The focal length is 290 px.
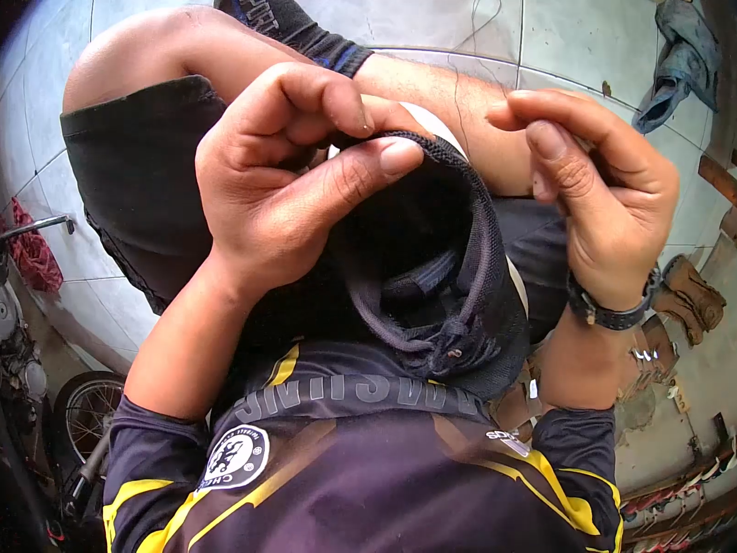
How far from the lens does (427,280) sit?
0.574ft

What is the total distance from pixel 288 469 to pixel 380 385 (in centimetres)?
10.6

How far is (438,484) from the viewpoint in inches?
5.49

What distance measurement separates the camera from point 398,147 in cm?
10.6

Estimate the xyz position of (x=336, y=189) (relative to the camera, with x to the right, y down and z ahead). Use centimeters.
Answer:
(-1.3, -3.5, 11.1)

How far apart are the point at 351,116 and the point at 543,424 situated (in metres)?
0.344

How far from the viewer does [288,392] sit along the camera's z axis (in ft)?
0.682

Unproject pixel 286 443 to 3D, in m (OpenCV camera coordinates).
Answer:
(-0.052, 0.103, 0.148)

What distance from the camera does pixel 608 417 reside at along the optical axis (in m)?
0.197

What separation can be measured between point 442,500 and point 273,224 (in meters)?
0.178

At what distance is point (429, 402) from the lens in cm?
21.8

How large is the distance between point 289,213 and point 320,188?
0.64 inches

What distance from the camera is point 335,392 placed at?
20.6 cm

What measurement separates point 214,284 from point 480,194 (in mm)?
154

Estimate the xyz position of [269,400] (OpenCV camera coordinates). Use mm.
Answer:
(-83, 102, 209)

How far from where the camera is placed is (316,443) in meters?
0.147

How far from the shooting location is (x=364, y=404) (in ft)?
0.679
